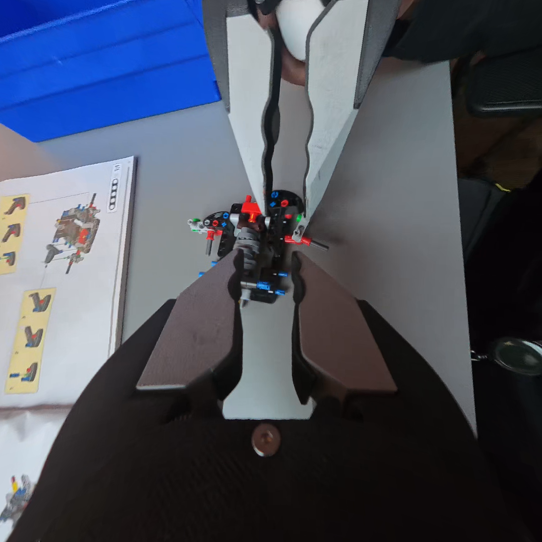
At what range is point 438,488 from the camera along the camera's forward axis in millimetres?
43

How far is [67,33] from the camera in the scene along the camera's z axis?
0.200 metres

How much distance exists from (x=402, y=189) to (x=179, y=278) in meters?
0.221

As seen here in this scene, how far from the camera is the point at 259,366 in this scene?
195 millimetres

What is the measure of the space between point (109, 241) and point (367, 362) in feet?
0.898

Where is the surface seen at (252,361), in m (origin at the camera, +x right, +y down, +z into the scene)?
(-0.016, 0.077, 0.197)

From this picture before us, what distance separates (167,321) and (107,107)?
318mm

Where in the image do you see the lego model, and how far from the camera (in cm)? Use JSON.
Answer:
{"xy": [258, 246], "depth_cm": 18.8}

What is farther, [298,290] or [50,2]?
[50,2]

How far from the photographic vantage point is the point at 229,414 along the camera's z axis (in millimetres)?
190

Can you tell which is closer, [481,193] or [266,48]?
[266,48]

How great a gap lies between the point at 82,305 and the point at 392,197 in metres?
0.313

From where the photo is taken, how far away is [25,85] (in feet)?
0.785

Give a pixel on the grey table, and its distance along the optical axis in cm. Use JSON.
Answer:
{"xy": [383, 206], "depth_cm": 21.2}

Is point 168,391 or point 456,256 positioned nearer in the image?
point 168,391

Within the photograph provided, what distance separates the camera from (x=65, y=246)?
25.8 cm

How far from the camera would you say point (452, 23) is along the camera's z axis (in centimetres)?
20.9

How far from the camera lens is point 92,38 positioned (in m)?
0.205

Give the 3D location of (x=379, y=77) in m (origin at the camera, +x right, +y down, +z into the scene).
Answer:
(0.111, -0.197, 0.247)
